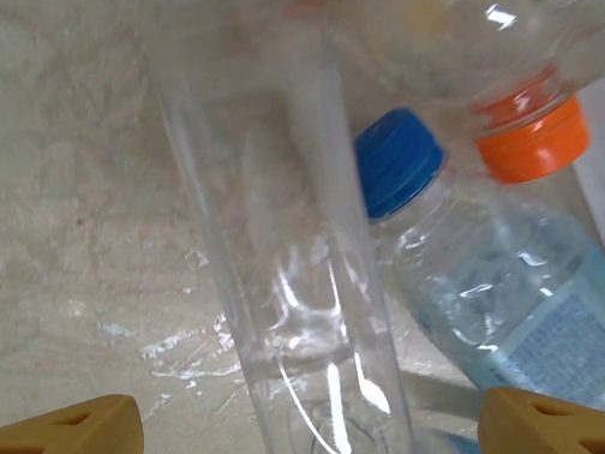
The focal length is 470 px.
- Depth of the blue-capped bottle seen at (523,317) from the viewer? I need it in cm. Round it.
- About 13 cm.
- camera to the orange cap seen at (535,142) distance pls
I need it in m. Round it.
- Around 0.13 m.
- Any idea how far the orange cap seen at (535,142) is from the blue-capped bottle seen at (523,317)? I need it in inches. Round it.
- Just about 2 in.
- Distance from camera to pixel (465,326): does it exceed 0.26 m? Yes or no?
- no
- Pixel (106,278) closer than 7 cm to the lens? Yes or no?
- no
